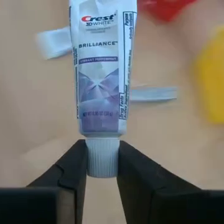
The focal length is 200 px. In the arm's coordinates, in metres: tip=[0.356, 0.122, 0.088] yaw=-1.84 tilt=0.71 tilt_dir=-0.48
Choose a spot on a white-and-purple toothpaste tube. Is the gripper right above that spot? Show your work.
White-and-purple toothpaste tube: at (100, 68)
Where the gripper would land: (104, 147)
Error right in the image ≈ -0.010 m
Error up in the image ≈ 0.028 m
Image right, in the arm's axes = (cos(yaw), sin(yaw)) = (cos(-1.84), sin(-1.84)) = (-0.266, -0.964)
Image up, in the arm's axes = (-sin(yaw), cos(yaw)) = (0.964, -0.266)
Move = error right · image right + error up · image up = -0.010 · (-0.266, -0.964) + 0.028 · (0.964, -0.266) = (0.030, 0.002) m
New position = tip + move = (0.356, 0.122) + (0.030, 0.002) = (0.386, 0.124) m
Length of the move = √(0.030² + 0.002²) = 0.030 m
Lined up (within 0.02 m)? 0.030 ≥ 0.02, so no
